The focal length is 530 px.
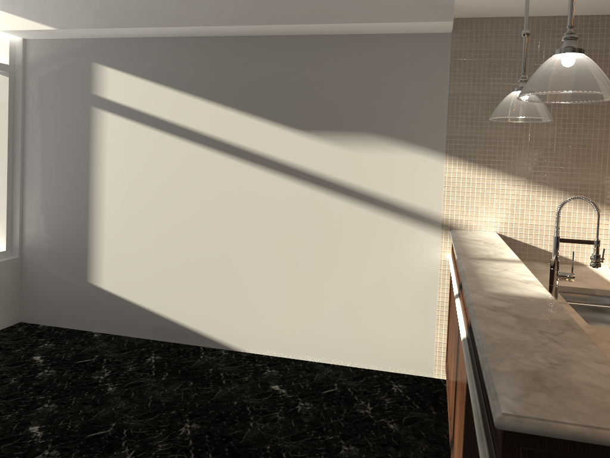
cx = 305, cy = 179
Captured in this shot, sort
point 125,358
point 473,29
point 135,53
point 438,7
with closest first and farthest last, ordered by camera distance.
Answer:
1. point 438,7
2. point 473,29
3. point 125,358
4. point 135,53

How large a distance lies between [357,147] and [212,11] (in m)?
1.46

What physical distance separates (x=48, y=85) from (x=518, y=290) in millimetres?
4127

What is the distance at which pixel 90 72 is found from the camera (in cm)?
443

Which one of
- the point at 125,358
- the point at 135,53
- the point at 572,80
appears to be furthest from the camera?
the point at 135,53

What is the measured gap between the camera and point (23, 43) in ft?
14.9

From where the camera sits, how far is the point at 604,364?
129 centimetres

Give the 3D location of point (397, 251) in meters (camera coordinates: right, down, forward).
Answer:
(0.68, 0.53, 3.87)

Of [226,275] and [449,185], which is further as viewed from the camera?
[226,275]

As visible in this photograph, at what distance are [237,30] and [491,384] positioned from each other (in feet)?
10.8

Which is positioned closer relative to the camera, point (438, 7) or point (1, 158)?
point (438, 7)

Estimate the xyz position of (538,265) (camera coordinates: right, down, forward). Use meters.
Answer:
(1.56, 0.57, 3.53)

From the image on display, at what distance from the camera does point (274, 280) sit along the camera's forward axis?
13.5 ft

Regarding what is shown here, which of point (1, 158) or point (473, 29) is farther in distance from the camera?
point (1, 158)

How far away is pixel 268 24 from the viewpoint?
3.73 meters

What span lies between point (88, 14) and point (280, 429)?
10.8 ft

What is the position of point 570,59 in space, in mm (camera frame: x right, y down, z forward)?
(882, -396, 1747)

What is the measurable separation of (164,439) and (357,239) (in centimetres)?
185

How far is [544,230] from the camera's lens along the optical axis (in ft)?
11.9

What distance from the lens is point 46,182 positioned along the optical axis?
15.0 ft

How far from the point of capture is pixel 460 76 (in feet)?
12.2

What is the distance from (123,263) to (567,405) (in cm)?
394

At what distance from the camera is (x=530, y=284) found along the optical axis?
212cm
